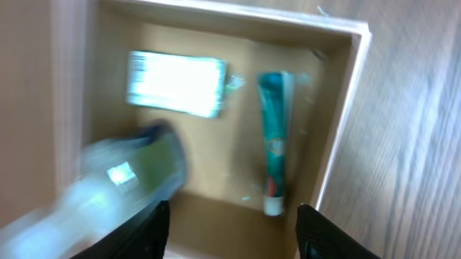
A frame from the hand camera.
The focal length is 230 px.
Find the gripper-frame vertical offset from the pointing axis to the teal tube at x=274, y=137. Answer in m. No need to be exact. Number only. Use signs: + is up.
-0.04

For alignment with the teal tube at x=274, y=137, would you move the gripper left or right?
right

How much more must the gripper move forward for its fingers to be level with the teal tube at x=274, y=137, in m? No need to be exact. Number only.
0.13

